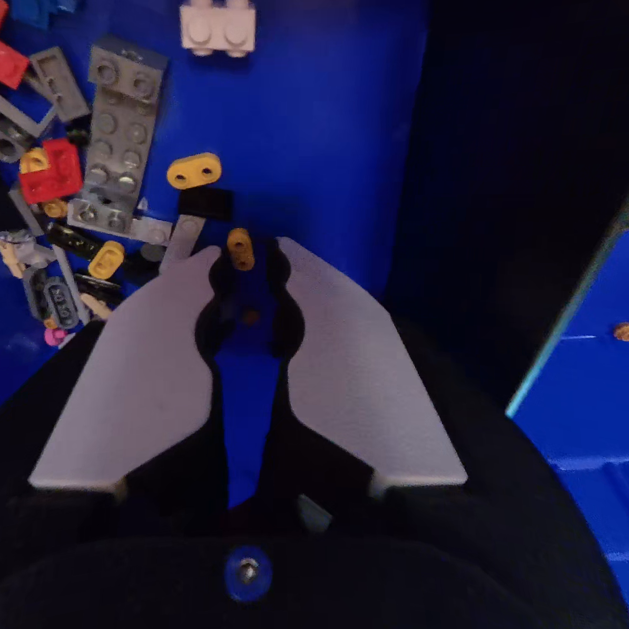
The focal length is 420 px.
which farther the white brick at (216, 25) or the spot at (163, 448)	the white brick at (216, 25)
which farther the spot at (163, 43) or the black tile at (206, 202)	the black tile at (206, 202)
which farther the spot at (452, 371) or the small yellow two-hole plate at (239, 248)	the small yellow two-hole plate at (239, 248)
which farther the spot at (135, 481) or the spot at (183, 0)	the spot at (183, 0)
